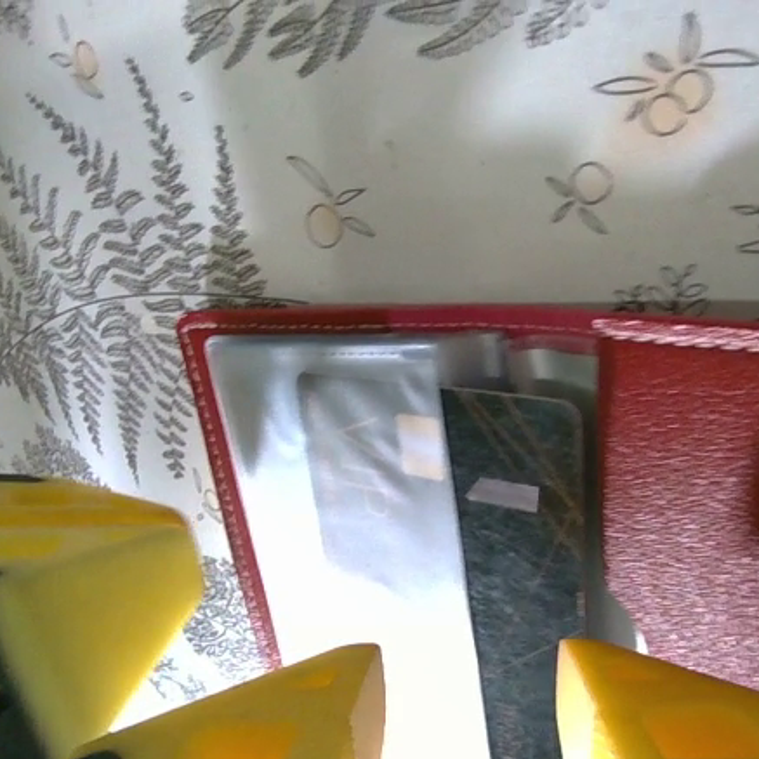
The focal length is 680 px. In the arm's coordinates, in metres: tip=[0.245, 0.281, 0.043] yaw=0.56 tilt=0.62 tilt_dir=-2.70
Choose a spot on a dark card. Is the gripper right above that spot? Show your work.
Dark card: pixel (513, 556)
Where the gripper would land: (550, 593)
Gap right in the picture ≈ -0.007 m
Gap up in the picture ≈ 0.004 m
Picture right, in the arm's axes = (cos(yaw), sin(yaw)) = (cos(0.56), sin(0.56)) = (0.847, 0.531)
Picture up, in the arm's axes = (-sin(yaw), cos(yaw)) = (-0.531, 0.847)
Move = gap right * picture right + gap up * picture up = -0.007 * (0.847, 0.531) + 0.004 * (-0.531, 0.847) = (-0.008, 0.000) m
Target = tip + move = (0.245, 0.281) + (-0.008, 0.000) = (0.237, 0.281) m
Length of the move = sqrt((-0.008)^2 + 0.000^2) = 0.008 m
Lined up (within 0.02 m)? 0.008 < 0.02, so yes
